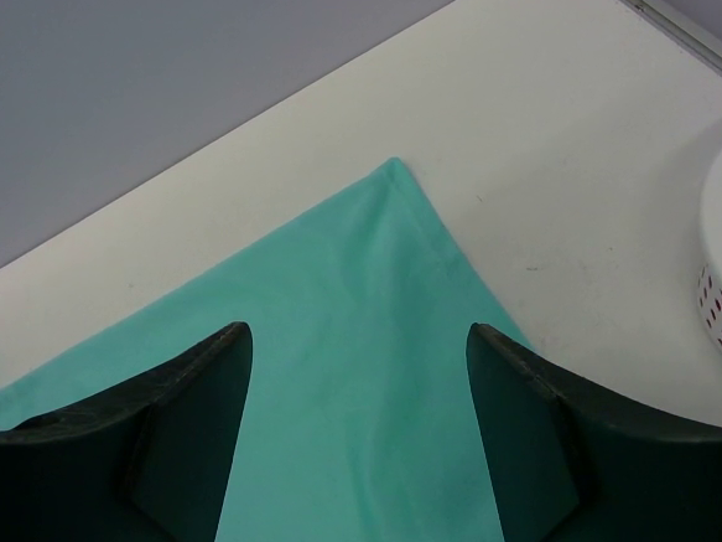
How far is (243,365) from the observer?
0.463ft

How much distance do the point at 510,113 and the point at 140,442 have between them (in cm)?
34.2

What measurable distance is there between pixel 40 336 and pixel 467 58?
403mm

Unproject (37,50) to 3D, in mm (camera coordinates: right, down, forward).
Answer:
(-206, -140, 304)

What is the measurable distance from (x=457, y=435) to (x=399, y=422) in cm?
3.4

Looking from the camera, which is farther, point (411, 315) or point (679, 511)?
point (411, 315)

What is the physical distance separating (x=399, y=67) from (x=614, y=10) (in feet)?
0.553

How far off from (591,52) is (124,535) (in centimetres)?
40.4

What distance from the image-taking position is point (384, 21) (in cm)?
40.2

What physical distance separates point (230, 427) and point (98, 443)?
0.064 metres

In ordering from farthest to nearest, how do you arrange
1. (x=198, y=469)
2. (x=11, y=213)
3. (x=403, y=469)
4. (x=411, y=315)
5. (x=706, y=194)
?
(x=11, y=213) → (x=411, y=315) → (x=403, y=469) → (x=706, y=194) → (x=198, y=469)

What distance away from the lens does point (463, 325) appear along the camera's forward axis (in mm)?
299

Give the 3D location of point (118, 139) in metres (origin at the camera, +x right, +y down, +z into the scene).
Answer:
(-0.192, -0.104, 0.381)

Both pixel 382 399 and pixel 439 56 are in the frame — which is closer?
pixel 382 399

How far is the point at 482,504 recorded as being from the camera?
257mm

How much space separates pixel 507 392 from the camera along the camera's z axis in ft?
0.347

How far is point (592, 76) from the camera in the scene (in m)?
0.348

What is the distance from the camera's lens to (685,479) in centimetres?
4.8

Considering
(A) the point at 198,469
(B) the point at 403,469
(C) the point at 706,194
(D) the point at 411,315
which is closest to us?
(A) the point at 198,469

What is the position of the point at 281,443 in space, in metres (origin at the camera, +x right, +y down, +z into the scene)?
(-0.048, 0.105, 0.297)

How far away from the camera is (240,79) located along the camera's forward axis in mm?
387

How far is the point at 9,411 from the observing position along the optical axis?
357mm

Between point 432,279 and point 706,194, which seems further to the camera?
point 432,279
